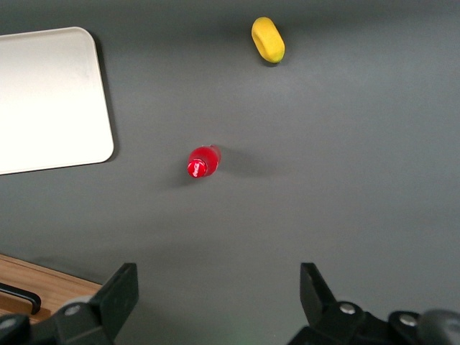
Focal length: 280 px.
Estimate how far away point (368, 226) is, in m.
0.624
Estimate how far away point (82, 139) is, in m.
0.588
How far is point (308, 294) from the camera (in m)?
0.120
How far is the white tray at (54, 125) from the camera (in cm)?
56.8
